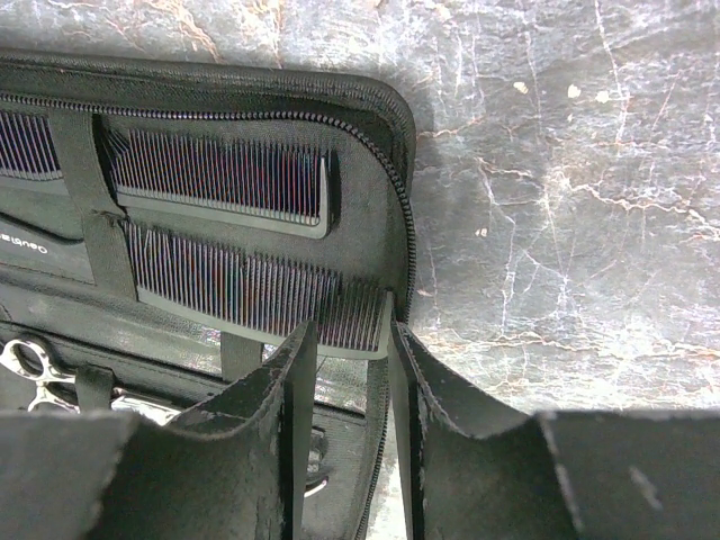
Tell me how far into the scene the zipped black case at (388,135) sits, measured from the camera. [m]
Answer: About 0.125 m
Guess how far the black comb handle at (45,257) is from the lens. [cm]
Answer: About 18.2 cm
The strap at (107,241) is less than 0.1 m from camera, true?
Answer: No
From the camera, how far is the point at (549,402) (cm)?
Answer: About 15.5 cm
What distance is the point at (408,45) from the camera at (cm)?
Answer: About 12.0 cm
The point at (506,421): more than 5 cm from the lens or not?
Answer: Yes
